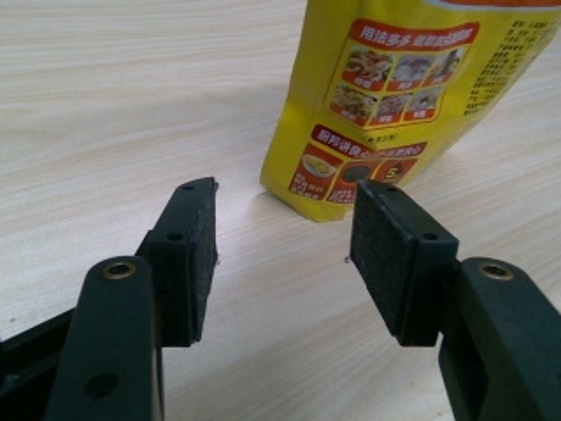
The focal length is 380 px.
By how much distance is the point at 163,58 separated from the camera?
0.762 ft

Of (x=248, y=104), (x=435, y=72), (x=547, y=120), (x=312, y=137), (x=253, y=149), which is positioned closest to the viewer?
(x=435, y=72)

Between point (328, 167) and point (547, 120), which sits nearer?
point (328, 167)

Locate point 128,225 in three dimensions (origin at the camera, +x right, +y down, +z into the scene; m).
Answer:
(-0.066, 0.006, 0.161)

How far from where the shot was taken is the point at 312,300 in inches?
6.35

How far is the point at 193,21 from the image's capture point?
0.866 feet

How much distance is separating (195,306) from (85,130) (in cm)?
14.4

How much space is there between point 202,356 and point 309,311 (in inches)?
1.84

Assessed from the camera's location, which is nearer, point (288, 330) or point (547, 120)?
point (288, 330)

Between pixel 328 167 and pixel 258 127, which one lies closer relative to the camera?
pixel 328 167

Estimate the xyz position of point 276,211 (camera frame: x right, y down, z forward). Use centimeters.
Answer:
(-0.2, 0.0, 18.4)

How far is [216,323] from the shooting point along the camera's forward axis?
14.6 cm

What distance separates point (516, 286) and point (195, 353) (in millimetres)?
107

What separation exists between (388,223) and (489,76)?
100mm

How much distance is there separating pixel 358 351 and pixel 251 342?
4.3 cm

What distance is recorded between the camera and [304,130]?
0.153 m

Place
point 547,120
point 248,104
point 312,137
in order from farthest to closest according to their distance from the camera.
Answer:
point 547,120
point 248,104
point 312,137

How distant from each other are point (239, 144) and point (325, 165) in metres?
0.064

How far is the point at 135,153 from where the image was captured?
185 millimetres

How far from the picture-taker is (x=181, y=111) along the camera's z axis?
20.9 cm

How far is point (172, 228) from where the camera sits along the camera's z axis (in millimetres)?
82

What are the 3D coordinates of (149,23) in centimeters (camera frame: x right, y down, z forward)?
(-8.8, -12.6, 25.1)

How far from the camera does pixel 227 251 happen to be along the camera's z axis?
6.50 inches
